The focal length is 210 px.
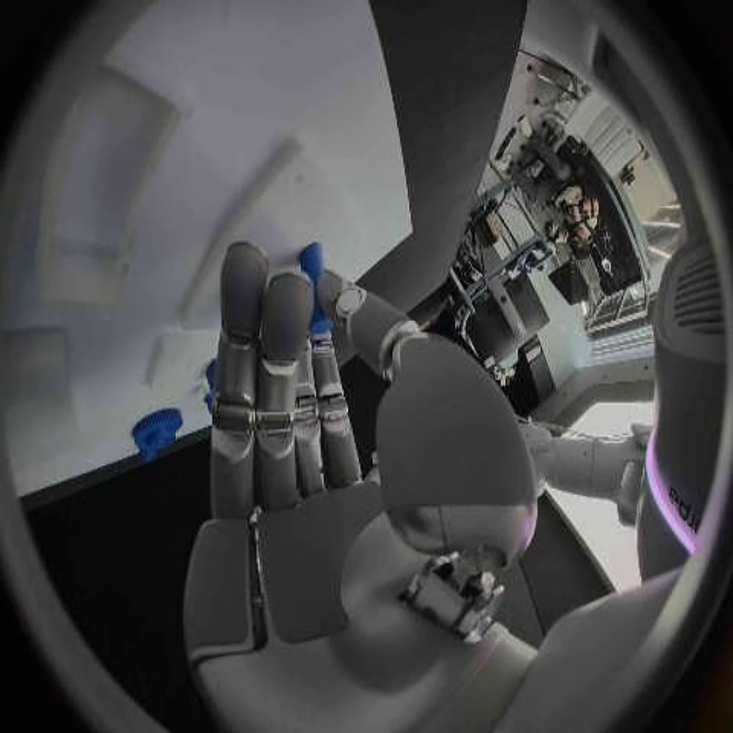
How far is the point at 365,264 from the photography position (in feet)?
0.672

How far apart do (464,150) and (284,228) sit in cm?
16.4

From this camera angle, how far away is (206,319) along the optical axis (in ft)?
0.376

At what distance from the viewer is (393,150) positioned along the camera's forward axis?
0.320 feet

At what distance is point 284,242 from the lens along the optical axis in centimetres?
11.0

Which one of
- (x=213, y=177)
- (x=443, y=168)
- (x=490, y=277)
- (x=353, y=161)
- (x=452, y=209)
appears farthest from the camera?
(x=490, y=277)

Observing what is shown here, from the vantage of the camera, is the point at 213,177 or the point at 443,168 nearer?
the point at 213,177

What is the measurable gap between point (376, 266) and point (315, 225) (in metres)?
0.127

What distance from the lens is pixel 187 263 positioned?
75 millimetres

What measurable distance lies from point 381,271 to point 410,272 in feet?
0.319

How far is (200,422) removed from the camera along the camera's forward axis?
0.828 feet

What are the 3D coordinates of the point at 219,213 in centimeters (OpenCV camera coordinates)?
(-6.4, -5.5, 6.9)

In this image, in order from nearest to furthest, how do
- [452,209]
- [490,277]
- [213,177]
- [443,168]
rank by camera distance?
[213,177], [443,168], [452,209], [490,277]

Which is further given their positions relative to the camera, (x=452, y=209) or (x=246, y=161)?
(x=452, y=209)

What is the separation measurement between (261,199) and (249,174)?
1.3 cm

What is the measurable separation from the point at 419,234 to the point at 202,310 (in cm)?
23.3

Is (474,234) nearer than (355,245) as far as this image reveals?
No

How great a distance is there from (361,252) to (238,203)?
12.3 cm

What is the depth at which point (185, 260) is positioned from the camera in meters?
0.073

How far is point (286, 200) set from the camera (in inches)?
3.46

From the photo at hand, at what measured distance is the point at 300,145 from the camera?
0.224 ft

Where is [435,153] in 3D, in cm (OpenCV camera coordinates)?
(5.8, -13.3, 12.1)

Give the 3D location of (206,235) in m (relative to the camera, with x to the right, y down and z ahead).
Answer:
(-0.073, -0.049, 0.073)
